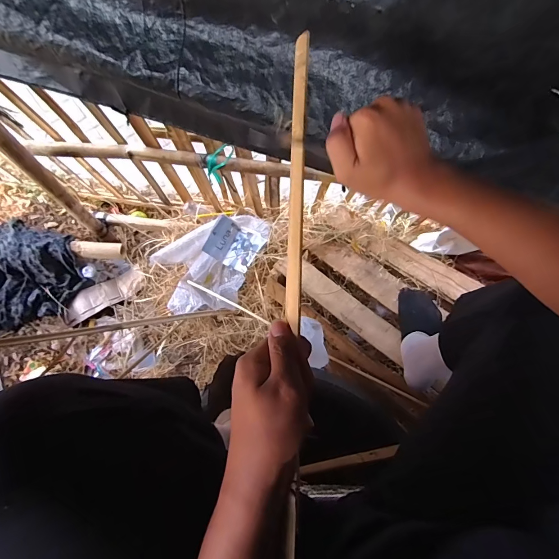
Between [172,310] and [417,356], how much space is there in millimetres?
772

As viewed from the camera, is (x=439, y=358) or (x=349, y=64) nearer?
(x=349, y=64)

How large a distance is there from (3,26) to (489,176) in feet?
2.560

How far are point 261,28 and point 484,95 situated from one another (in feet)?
1.026

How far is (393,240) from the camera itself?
0.922 metres

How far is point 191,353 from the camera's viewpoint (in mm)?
1087

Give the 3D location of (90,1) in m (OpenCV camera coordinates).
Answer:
(-0.275, -0.405, 0.480)

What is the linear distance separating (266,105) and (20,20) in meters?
0.399

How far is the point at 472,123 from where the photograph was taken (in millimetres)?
457

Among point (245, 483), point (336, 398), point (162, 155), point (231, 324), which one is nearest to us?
point (245, 483)

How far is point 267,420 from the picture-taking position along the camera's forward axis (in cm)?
23.6

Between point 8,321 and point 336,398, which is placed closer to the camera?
point 336,398

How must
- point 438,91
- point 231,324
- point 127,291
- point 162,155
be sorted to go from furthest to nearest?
point 127,291, point 231,324, point 162,155, point 438,91

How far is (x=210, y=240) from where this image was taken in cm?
109.8

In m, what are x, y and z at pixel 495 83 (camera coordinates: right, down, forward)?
(0.273, -0.247, 0.415)

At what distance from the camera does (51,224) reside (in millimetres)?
1276

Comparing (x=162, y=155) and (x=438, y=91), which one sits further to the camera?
(x=162, y=155)

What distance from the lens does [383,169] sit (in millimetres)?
305

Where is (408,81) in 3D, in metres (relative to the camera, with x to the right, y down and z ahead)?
(0.179, -0.274, 0.456)

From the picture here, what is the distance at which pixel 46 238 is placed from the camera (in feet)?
3.634

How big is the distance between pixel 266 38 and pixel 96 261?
1.016 metres

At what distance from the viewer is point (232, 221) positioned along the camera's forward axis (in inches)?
44.28

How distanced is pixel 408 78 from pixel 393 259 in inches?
19.88
